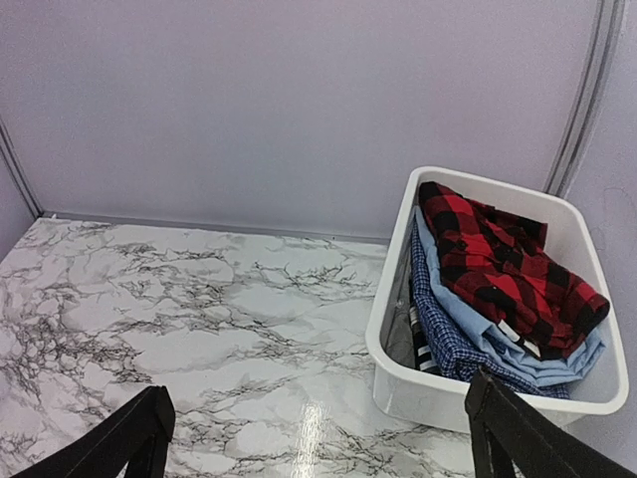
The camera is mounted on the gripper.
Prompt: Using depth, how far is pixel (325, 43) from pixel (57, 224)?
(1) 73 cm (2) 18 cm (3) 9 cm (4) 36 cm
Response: 1

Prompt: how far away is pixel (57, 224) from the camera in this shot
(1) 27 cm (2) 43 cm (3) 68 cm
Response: 3

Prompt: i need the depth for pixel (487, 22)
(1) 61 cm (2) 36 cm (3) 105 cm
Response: 2

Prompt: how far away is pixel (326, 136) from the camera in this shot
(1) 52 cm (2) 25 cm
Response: 1

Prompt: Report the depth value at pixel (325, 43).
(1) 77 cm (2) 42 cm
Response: 2

